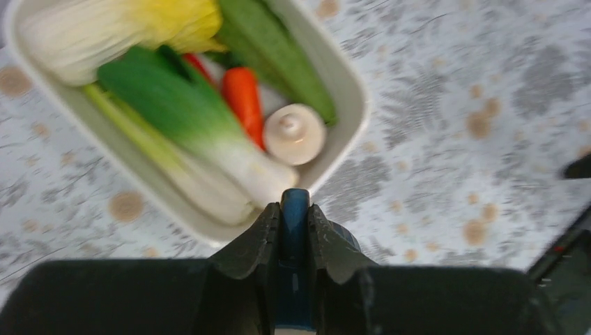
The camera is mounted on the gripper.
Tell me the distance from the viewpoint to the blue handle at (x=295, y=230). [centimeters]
12.7 centimeters
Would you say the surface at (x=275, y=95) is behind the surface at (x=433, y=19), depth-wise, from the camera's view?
no
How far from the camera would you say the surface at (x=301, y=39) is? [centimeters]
37.9 centimeters
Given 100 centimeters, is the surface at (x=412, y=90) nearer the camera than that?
yes
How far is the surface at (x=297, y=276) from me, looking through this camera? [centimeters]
11.6 centimeters
